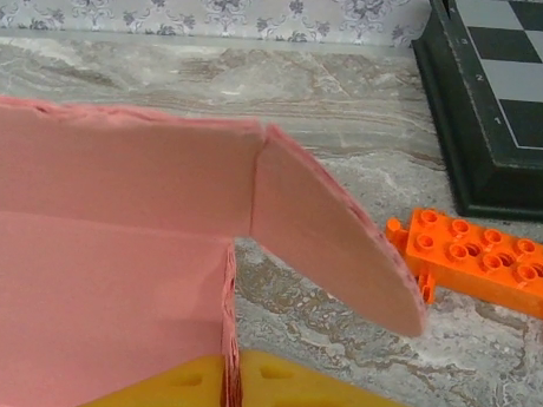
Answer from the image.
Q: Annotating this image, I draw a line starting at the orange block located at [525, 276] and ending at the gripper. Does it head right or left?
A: left
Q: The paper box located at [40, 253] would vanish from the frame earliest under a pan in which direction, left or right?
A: right
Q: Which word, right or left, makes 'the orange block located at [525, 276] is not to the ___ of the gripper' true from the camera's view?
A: left
